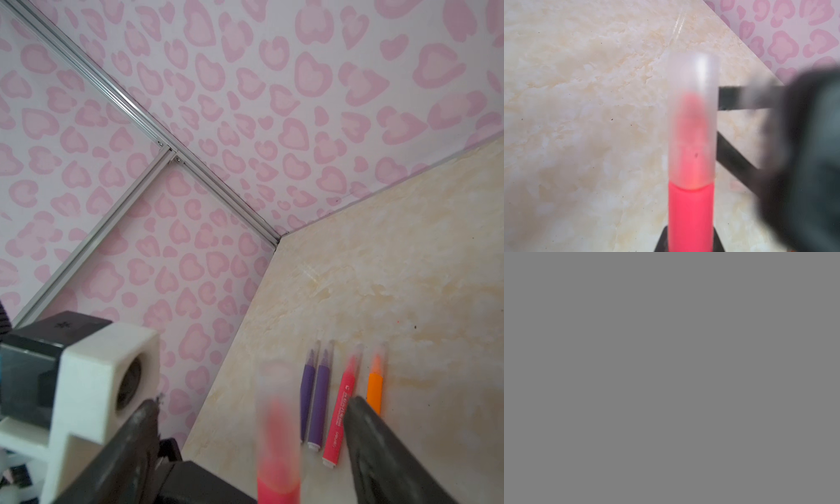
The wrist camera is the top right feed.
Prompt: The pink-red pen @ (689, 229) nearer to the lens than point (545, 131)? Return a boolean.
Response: true

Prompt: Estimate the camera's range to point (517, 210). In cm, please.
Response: 22.6 cm

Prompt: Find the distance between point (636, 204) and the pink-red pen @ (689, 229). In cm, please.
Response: 22.3 cm

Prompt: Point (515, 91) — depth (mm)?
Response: 294 mm

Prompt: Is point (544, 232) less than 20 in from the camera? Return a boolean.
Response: true

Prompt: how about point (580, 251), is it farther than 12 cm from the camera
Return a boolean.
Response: true

